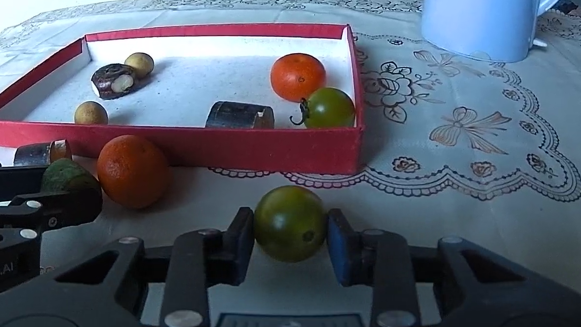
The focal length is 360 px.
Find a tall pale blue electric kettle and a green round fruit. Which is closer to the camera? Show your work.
Tall pale blue electric kettle: at (485, 0), depth ~ 35.0 cm
Green round fruit: at (291, 220), depth ~ 13.0 cm
Depths: 13.0 < 35.0
Answer: green round fruit
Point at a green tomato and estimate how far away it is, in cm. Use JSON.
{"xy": [329, 107], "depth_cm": 23.4}
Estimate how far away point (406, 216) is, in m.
0.186
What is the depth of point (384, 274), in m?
0.073
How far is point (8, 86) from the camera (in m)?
0.369
